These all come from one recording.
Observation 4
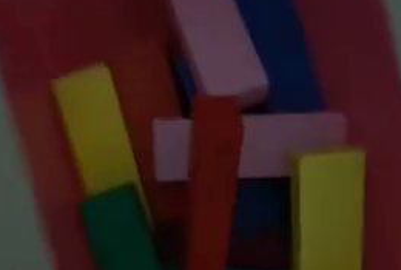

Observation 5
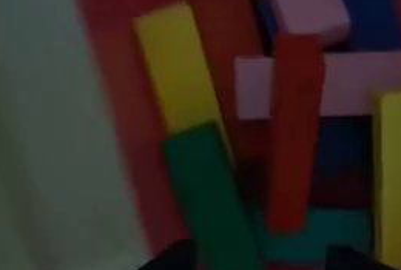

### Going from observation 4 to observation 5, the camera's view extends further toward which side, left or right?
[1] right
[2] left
[2] left

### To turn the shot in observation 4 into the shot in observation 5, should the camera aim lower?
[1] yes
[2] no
[1] yes

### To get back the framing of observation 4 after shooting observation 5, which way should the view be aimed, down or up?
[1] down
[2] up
[2] up

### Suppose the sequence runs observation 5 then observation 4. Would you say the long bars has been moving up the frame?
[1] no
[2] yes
[1] no

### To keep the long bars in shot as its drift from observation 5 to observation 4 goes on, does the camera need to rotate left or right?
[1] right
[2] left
[2] left

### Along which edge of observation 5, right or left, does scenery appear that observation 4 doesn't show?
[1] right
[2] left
[2] left

